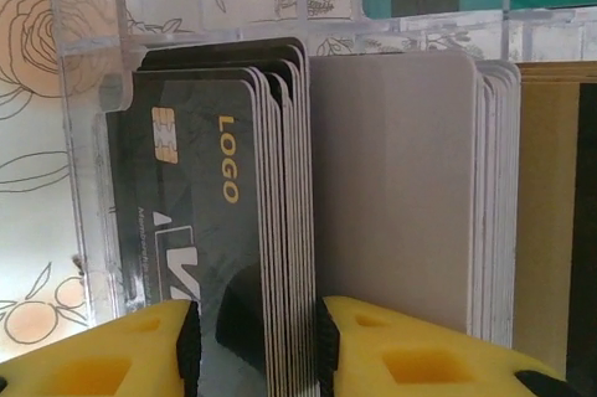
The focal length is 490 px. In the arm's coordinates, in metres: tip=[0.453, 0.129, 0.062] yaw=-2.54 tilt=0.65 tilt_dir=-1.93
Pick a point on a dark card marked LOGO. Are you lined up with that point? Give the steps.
Dark card marked LOGO: pixel (188, 187)
Spot straight below the gripper: (257, 320)
Gap right in the image: about -0.013 m
Gap up in the image: about 0.027 m
Image right, in the arm's axes = (cos(yaw), sin(yaw)) = (cos(-2.54), sin(-2.54)) = (-0.824, -0.566)
Image up, in the arm's axes = (-sin(yaw), cos(yaw)) = (0.566, -0.824)
Move = gap right * image right + gap up * image up = -0.013 * (-0.824, -0.566) + 0.027 * (0.566, -0.824) = (0.026, -0.015) m
New position = tip + move = (0.453, 0.129) + (0.026, -0.015) = (0.479, 0.114) m
Length of the move = sqrt(0.026^2 + (-0.015)^2) = 0.030 m
Lined up (within 0.02 m)? 0.030 >= 0.02, so no
